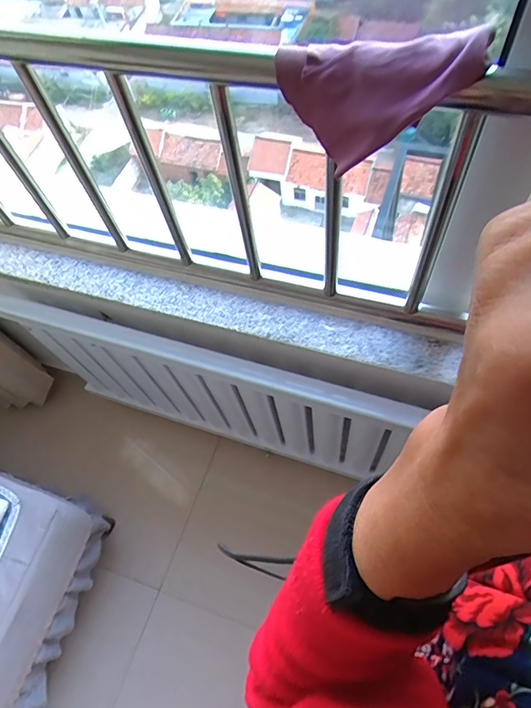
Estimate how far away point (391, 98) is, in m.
0.403
